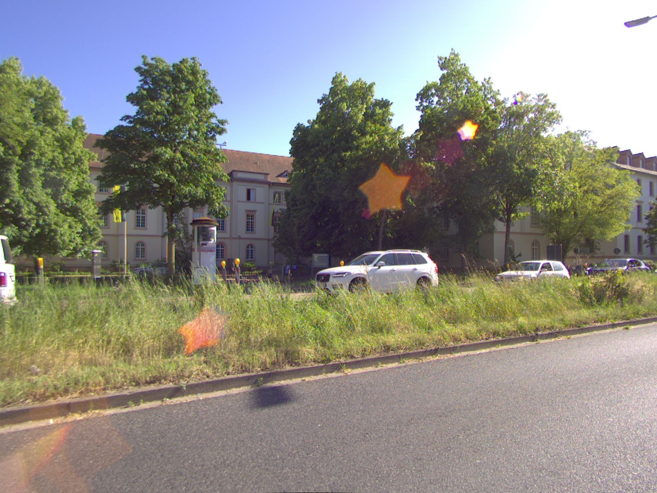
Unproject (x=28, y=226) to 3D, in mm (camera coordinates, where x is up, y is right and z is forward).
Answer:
(1616, -24902, 32685)

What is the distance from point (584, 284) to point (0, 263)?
45.1ft

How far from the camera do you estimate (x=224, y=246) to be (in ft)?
184

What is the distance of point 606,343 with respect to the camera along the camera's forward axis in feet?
22.7

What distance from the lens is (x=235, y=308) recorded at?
5.14 m

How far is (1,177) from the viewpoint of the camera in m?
31.3

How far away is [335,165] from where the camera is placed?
105ft

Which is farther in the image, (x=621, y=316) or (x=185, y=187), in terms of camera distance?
(x=185, y=187)

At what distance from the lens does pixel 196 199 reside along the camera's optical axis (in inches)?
865

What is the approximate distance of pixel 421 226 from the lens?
147 ft

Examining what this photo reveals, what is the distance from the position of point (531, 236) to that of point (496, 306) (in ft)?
144

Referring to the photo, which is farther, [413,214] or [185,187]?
[413,214]

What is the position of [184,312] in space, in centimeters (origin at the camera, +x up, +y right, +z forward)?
(-79, -181, 499)

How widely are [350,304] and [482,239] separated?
41.7m

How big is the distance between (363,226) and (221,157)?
12.9 metres

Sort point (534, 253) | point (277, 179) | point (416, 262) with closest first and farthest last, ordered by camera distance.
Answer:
point (416, 262), point (534, 253), point (277, 179)

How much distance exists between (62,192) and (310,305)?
39.8 meters

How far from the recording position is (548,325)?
794 centimetres

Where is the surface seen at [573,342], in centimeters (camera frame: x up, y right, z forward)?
(-156, 415, 699)

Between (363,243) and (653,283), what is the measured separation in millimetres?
21308

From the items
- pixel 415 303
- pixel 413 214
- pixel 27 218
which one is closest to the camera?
pixel 415 303

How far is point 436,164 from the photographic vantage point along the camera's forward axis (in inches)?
1089

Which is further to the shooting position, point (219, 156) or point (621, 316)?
point (219, 156)
